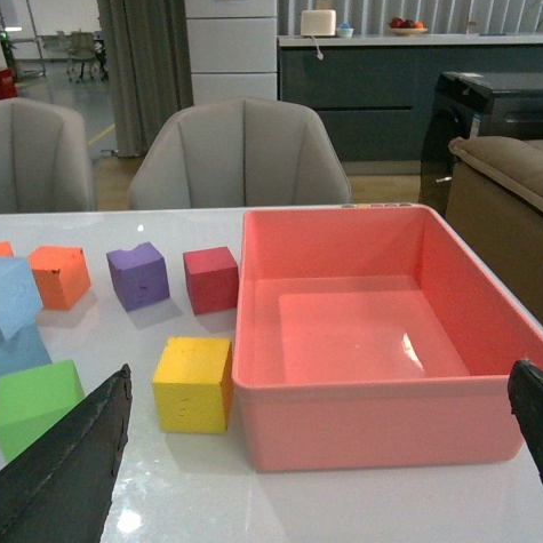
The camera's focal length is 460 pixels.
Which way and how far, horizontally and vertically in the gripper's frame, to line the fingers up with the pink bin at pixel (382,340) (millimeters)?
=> Aligning the claw with the pink bin at pixel (382,340) in the tool frame takes 126 millimeters right and 258 millimeters down.
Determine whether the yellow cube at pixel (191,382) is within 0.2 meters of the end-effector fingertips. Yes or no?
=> no
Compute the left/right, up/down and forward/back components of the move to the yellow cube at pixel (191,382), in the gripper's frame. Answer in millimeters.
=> The gripper should go 70 millimeters left, 199 millimeters down and 207 millimeters forward.
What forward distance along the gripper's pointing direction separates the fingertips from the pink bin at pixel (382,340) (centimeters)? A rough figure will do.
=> 34 centimeters forward.
